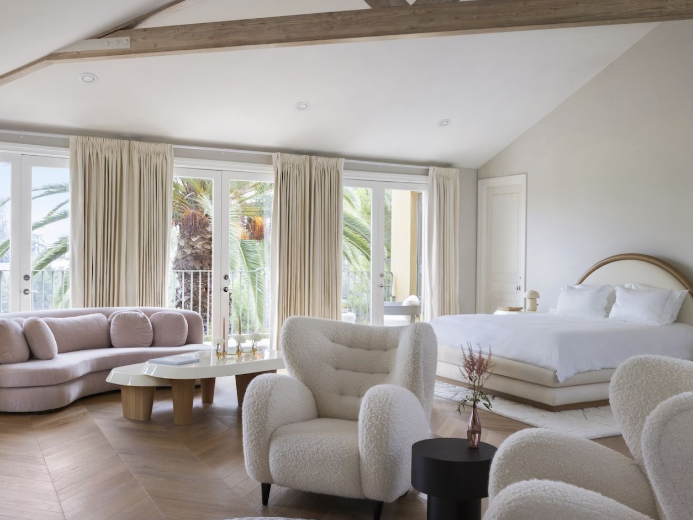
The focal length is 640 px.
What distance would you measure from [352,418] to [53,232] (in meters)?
4.26

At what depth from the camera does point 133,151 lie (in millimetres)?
6329

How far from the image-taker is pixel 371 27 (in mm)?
4126

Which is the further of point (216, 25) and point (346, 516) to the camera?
point (216, 25)

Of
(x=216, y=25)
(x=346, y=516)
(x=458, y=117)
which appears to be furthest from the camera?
(x=458, y=117)

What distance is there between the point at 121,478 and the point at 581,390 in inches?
131

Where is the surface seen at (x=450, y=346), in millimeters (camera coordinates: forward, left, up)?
(5670, -925, -764)

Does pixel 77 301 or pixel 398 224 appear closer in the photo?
pixel 77 301

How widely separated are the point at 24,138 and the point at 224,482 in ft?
14.2

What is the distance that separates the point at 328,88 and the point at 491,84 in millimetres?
1709

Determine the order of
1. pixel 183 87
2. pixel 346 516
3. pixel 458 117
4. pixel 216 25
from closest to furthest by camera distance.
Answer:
pixel 346 516 < pixel 216 25 < pixel 183 87 < pixel 458 117

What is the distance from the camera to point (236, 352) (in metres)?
4.83

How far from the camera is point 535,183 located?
7607 millimetres

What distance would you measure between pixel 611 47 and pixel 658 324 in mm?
2841

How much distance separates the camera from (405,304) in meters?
7.89

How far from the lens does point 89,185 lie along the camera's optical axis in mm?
6134

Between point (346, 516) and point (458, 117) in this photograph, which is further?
point (458, 117)

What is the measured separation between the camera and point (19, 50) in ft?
14.8

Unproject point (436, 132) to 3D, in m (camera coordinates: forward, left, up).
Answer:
(7.39, -1.04, 1.46)

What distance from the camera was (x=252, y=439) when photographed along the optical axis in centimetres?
287

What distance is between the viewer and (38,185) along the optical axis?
6107mm

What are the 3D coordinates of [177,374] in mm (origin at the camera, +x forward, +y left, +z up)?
(4169, 1101, -745)

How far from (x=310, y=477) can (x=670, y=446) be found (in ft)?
5.94
